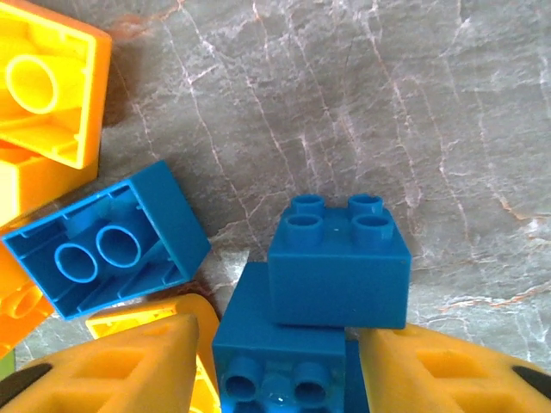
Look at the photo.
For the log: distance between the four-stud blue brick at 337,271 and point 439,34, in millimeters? 63mm
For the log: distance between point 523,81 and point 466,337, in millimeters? 82mm
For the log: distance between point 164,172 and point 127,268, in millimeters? 36mm
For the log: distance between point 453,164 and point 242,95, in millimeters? 62mm
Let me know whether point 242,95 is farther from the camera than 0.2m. No
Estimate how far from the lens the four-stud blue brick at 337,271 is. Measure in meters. 0.072m
